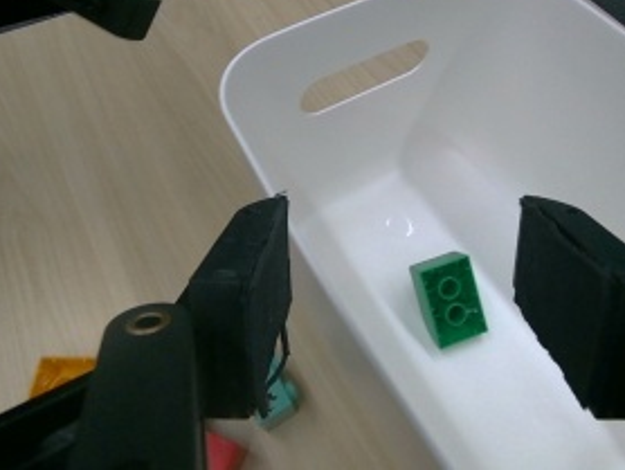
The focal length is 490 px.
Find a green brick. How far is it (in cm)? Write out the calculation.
Location: (444, 277)
Edges: (437, 258), (461, 340)
Size in the image = sqrt((461 - 437)^2 + (340 - 258)^2) = 85 px
Actual size ≈ 5.1 cm
Distance from the camera = focal length * actual size / size in the image = 490 * 5.1 / 85 = 29.4 cm
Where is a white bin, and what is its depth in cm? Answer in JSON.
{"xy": [542, 109], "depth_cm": 28.5}
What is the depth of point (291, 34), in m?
0.217
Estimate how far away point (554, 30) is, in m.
0.255
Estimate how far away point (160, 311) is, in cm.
6.8
